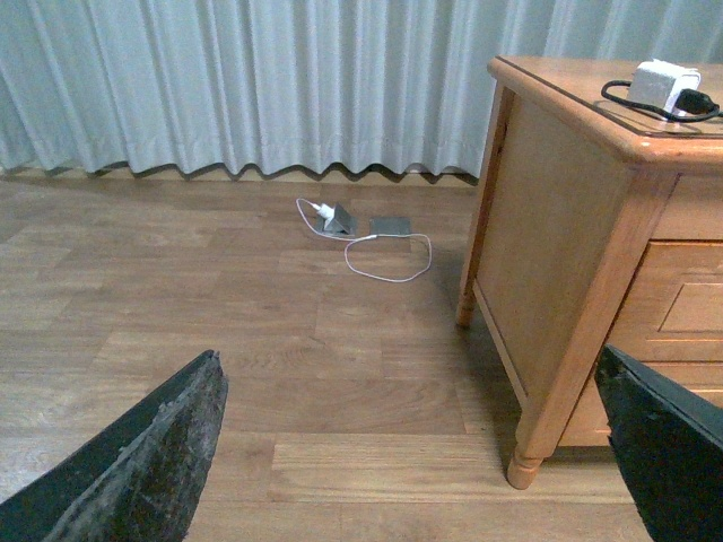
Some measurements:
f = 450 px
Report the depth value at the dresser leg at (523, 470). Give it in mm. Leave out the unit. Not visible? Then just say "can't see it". 620
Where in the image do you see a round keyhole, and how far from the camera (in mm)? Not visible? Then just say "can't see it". can't see it
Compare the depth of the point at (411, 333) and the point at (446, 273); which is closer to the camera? point at (411, 333)
